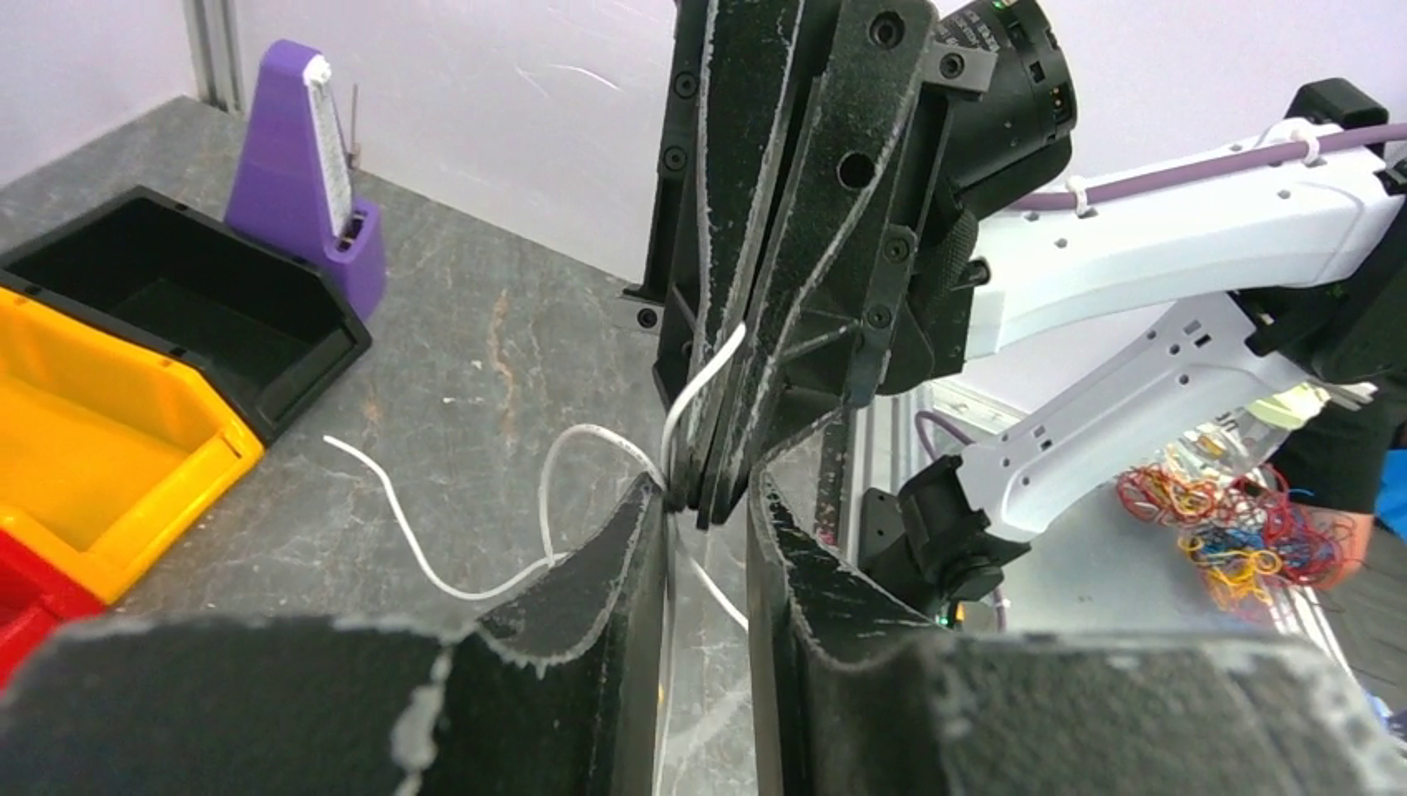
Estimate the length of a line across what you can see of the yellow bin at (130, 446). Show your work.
Real size ≈ 12.0 cm
Opposite edges: (14, 535), (146, 351)
Size in the image = √((146 - 14)² + (535 - 351)²) = 226 px
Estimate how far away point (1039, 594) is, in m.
0.666
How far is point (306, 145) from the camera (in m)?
0.483
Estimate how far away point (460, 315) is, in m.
0.639
